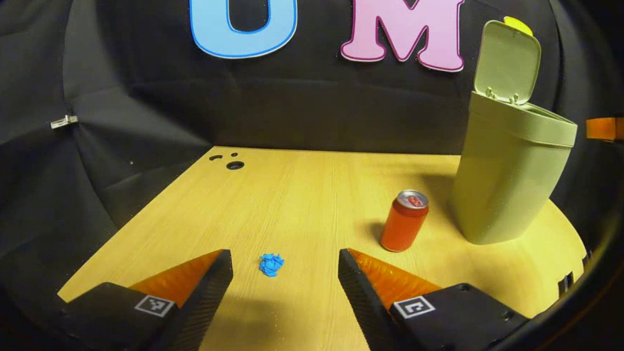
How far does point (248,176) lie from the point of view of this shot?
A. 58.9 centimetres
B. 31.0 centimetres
A.
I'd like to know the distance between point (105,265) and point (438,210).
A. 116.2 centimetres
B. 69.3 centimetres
B.
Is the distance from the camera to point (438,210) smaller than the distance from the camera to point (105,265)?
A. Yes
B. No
B.
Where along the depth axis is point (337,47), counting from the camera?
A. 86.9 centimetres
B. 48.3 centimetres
B.
